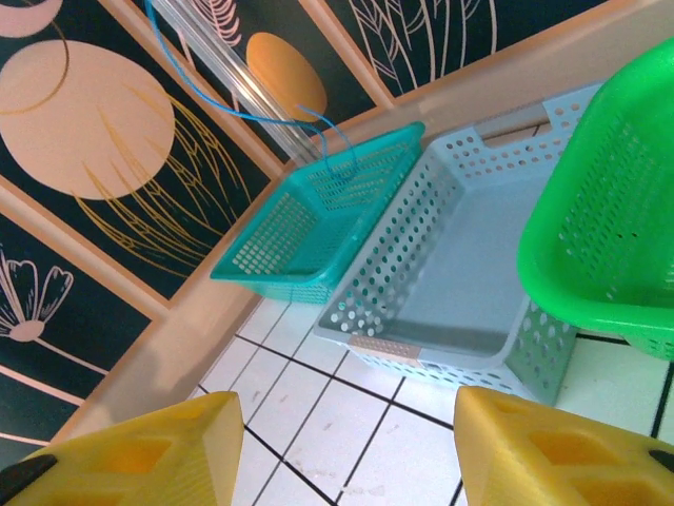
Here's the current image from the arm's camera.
I need the approach-axis distance from the fingertips to the pale grey basket at (429, 305). Roughly is fine. Say it as you would aloud. Answer: Thirty centimetres
In this wrist-cam shot, is the pale grey basket at (429, 305) right of the fingers? Answer: Yep
Estimate how much forward motion is left before the fingertips draw level with the green basket at (595, 263). Roughly is fine. Say it as you would aloud. Answer: Nineteen centimetres
